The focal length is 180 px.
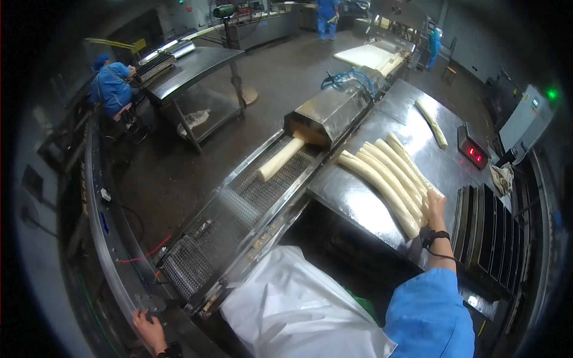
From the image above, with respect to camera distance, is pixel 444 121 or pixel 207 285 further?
pixel 444 121

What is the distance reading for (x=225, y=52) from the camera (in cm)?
119.6

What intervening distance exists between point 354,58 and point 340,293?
1.397 meters

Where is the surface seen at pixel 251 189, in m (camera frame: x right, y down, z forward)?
(-0.138, 0.009, 0.594)

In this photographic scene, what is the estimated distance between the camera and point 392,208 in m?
0.530

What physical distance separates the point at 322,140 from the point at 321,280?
1.538 feet

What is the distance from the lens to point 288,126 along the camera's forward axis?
0.686 metres

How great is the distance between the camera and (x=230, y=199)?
0.571 metres

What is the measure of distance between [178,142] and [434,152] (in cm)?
217.0

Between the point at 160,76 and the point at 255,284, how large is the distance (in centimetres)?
163.4

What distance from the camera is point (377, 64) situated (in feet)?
3.421

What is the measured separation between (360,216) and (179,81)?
1.497 meters

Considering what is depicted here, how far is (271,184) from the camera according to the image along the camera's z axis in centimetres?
60.4

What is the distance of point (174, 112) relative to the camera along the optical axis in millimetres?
1708

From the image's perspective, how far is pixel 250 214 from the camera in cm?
54.8

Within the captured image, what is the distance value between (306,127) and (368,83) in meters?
0.452

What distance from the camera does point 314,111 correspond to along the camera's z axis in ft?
1.990

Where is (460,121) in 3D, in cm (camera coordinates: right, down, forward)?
(119.3, -46.2, 83.7)

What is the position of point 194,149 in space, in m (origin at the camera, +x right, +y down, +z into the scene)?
(-1.025, -0.381, 1.672)
